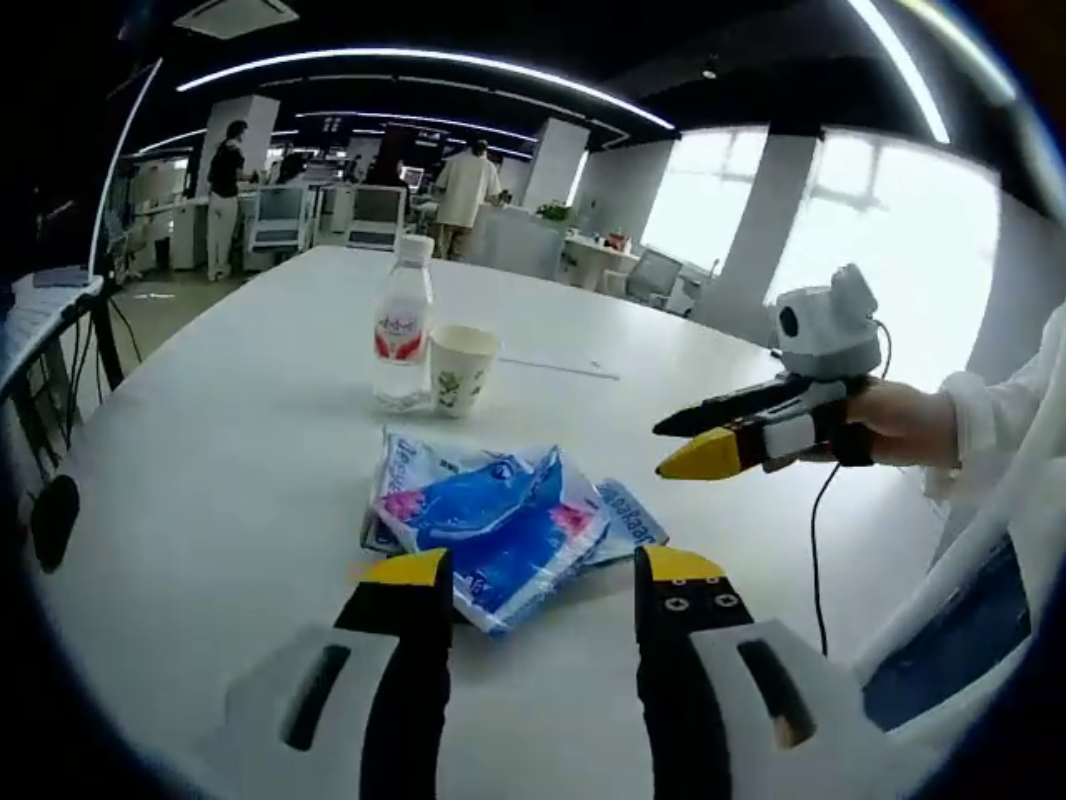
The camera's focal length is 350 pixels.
**Adding atmospheric haze in post, where far objects fade toward gray, which of the blue tissue pack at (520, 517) or the paper cup would fade more toward gray?
a. the blue tissue pack
b. the paper cup**
b.

**If y grows downward from the top of the photo, does the bottle at (402, 320) have a bigger y than the blue tissue pack?
a. no
b. yes**
a.

